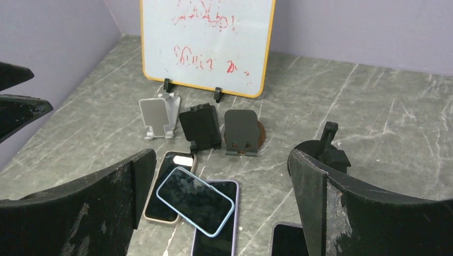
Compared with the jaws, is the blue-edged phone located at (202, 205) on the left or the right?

Left.

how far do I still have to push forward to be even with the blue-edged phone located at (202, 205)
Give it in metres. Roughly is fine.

Roughly 0.09 m ahead of the tips.

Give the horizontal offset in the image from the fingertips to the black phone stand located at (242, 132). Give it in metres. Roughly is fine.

0.03 m right to line up with the black phone stand located at (242, 132).

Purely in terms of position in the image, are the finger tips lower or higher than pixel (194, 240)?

In the image, the finger tips appear higher than pixel (194, 240).

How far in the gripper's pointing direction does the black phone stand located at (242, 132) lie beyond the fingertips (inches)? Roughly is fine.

Roughly 9 in ahead of the tips.

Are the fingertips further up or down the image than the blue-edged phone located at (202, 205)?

The fingertips are further up in the image.

